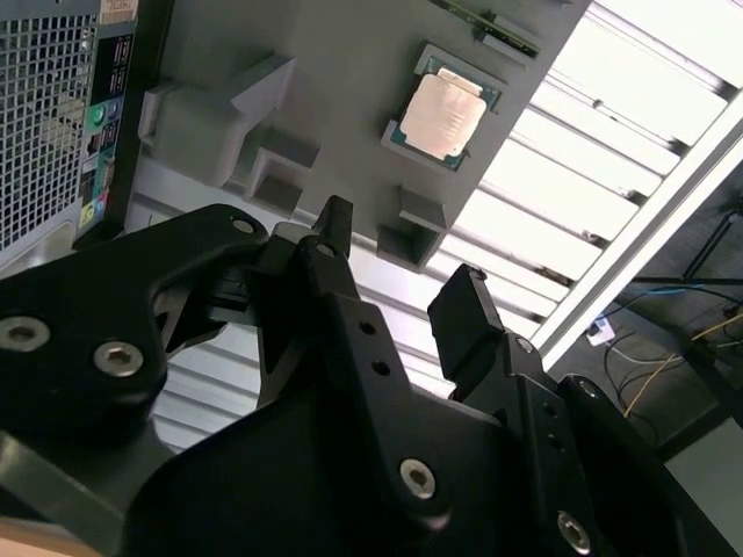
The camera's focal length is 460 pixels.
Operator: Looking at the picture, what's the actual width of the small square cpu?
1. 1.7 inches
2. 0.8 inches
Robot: 1
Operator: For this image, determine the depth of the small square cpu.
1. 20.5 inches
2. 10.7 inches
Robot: 2
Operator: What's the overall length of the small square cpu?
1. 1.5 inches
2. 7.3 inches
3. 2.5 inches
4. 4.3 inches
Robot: 3
